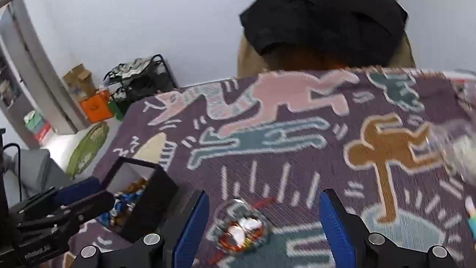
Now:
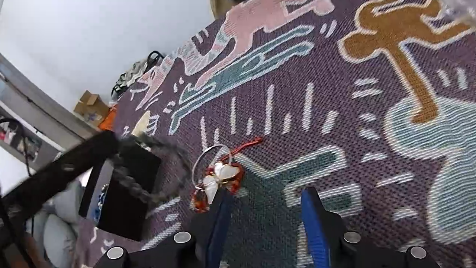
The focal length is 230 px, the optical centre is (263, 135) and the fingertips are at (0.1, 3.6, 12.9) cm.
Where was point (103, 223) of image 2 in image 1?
[125, 232]
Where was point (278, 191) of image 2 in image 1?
[282, 243]
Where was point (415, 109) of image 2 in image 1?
[381, 213]
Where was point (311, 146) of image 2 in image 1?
[310, 220]
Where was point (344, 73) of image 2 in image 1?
[342, 174]
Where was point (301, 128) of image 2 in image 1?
[305, 205]
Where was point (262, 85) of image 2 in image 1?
[280, 161]
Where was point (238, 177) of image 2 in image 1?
[259, 229]
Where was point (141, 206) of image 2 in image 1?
[154, 223]
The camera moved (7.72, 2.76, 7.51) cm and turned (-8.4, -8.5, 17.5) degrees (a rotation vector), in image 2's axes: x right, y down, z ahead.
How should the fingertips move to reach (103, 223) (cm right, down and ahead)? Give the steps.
Same point in image 1: (125, 232)
Lens distortion: too large to triangulate
Depth by eye ≈ 19.4 cm
Right of the camera ≈ -17.6 cm
Down from the camera ≈ 9.6 cm
From the fingertips = (right, down, depth) - fingertips = (-17.6, 9.6, 19.4) - (0.1, 3.6, 12.9) = (-17.7, 6.0, 6.5) cm
Between the fingers? no
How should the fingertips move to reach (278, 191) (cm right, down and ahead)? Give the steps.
Same point in image 1: (282, 243)
Lens distortion: too large to triangulate
Depth by eye ≈ 17.4 cm
Right of the camera = (x - centre x) · depth / focal length = (278 - 263) · 17.4 / 230 = 1.1 cm
Down from the camera = (y - centre y) · depth / focal length = (191 - 135) · 17.4 / 230 = 4.2 cm
From the fingertips = (right, down, depth) - fingertips = (1.1, 4.2, 17.4) - (0.1, 3.6, 12.9) = (1.0, 0.6, 4.5) cm
Between the fingers? no
